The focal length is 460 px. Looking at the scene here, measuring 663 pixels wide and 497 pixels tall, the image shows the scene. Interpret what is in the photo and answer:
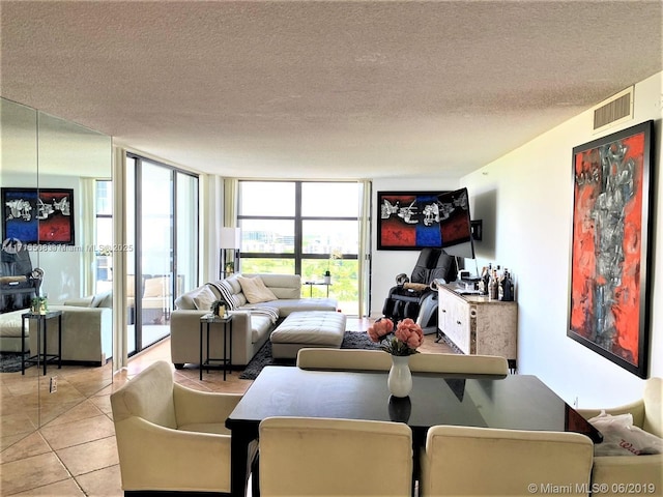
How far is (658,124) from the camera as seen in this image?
98.4 inches

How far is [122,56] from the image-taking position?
231 centimetres

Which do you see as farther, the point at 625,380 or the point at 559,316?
the point at 559,316

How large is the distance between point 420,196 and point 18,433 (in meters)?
6.52

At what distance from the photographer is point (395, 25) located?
1.91 metres

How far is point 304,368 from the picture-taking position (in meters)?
2.73

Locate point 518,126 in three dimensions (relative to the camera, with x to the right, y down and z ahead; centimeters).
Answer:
(156, -102, 383)

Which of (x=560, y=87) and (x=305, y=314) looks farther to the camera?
(x=305, y=314)

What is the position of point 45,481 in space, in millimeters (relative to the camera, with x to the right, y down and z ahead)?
(-1706, 1392, 2729)

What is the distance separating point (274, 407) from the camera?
2.08m

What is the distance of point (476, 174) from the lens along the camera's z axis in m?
6.82

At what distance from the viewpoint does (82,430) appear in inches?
136

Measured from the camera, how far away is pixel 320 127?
398 cm

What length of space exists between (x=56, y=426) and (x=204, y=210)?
4691 millimetres

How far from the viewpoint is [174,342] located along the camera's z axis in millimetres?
5004

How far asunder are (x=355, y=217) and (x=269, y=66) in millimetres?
5822

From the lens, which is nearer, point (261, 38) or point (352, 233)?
point (261, 38)

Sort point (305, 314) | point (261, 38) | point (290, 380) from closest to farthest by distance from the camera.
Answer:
point (261, 38) → point (290, 380) → point (305, 314)

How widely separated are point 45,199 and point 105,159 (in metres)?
0.94

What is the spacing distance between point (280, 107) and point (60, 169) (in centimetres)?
197

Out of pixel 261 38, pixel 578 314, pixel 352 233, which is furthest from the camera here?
pixel 352 233

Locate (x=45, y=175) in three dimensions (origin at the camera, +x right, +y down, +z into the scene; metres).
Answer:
(-2.25, -0.57, 3.59)

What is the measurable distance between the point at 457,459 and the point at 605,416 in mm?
969
